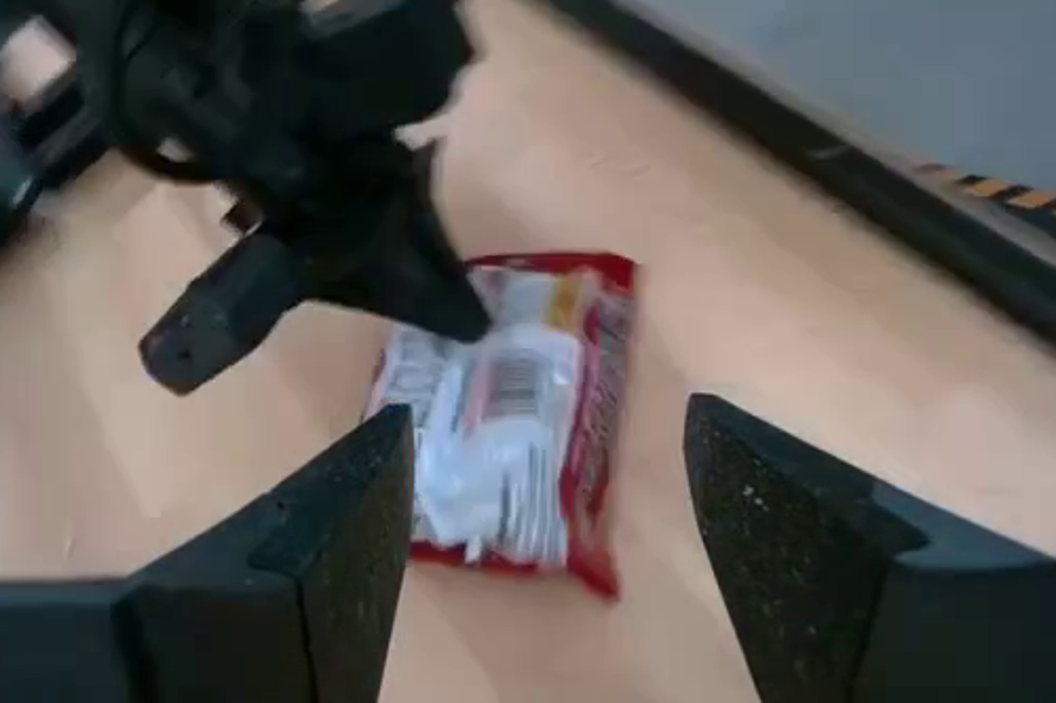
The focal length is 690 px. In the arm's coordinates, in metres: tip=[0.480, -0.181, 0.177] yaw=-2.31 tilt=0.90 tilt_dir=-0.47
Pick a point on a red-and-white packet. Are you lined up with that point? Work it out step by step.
Red-and-white packet: at (512, 395)
Spot straight below the gripper: (659, 587)
Gap right in the picture: about -0.045 m
Gap up in the picture: about 0.069 m
Picture right, in the arm's axes = (cos(yaw), sin(yaw)) = (cos(-2.31), sin(-2.31)) = (-0.674, -0.739)
Picture up, in the arm's axes = (-sin(yaw), cos(yaw)) = (0.739, -0.674)
Move = gap right * picture right + gap up * picture up = -0.045 * (-0.674, -0.739) + 0.069 * (0.739, -0.674) = (0.081, -0.013) m
New position = tip + move = (0.480, -0.181) + (0.081, -0.013) = (0.561, -0.194) m
Length of the move = sqrt(0.081^2 + (-0.013)^2) = 0.082 m
Lined up (within 0.02 m)? 0.082 >= 0.02, so no
